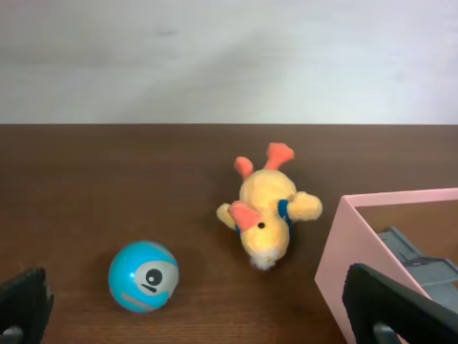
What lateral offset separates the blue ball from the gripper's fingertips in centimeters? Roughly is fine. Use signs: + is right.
-4
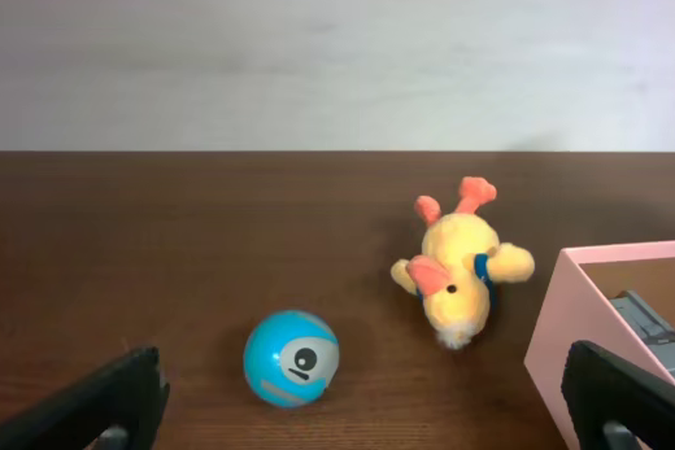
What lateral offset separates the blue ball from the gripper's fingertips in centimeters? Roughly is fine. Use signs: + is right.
-4
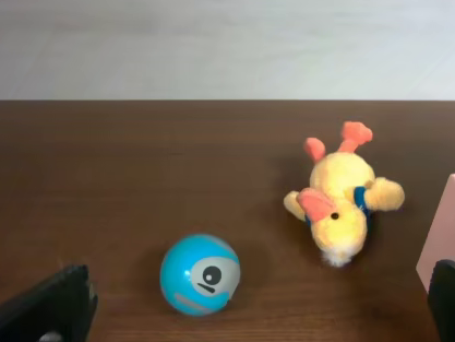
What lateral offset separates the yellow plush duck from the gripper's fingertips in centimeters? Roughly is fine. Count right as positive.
8
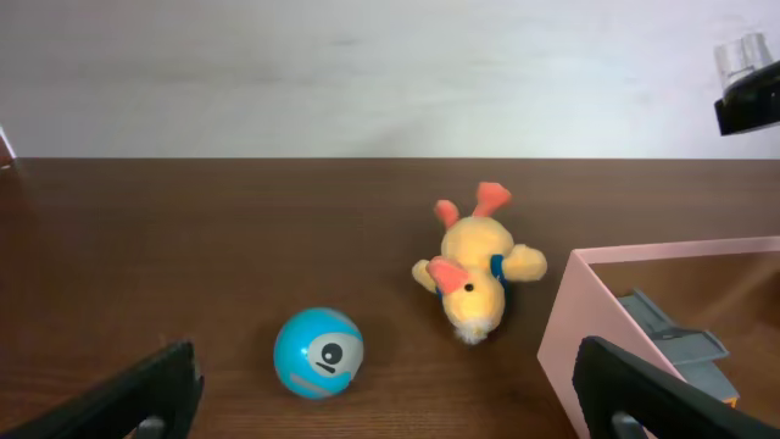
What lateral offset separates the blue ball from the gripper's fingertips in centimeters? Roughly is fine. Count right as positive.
-4
